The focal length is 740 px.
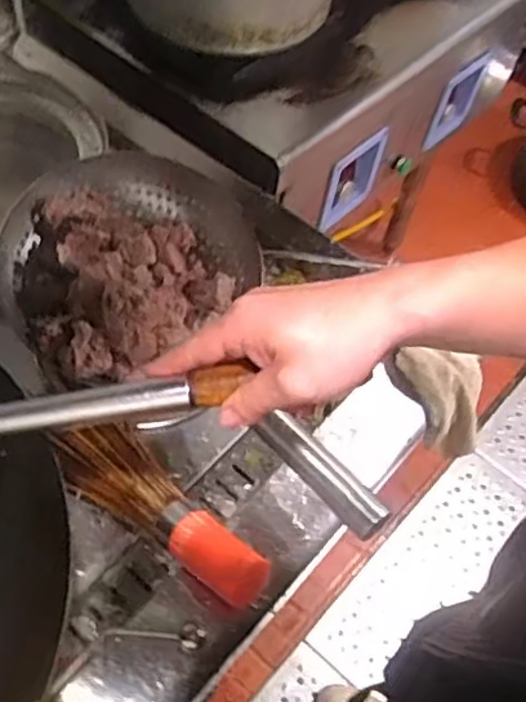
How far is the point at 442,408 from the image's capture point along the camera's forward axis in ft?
2.682

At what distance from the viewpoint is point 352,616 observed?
1534 mm

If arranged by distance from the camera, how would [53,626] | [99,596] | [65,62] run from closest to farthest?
[53,626] → [99,596] → [65,62]

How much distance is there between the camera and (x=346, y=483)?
2.148ft

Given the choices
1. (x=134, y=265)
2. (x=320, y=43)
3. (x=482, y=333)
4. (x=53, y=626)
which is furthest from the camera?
(x=320, y=43)

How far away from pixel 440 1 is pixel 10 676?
126.6 centimetres

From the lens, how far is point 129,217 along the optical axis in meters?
0.876

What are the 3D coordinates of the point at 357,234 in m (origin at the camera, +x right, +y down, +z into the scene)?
(0.268, -0.337, 2.199)

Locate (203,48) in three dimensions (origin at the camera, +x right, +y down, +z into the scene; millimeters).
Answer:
(-89, -437, 1079)

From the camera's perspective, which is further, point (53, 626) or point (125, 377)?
point (125, 377)

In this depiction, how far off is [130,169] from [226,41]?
0.332 meters

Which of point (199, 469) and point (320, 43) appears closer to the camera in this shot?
point (199, 469)

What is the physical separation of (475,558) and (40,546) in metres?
1.301

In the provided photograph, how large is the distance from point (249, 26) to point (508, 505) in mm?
1208

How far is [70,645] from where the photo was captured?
65.5 cm

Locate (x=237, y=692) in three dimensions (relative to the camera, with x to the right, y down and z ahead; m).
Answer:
(-0.050, 0.644, 1.398)

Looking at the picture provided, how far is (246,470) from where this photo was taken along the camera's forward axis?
779 mm

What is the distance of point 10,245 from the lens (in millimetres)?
808

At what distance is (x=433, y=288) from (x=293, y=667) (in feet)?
3.987

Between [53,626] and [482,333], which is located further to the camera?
[53,626]

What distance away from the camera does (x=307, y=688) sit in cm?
142.4

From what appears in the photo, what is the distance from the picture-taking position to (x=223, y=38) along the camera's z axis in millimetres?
1061

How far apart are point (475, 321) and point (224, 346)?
0.454ft
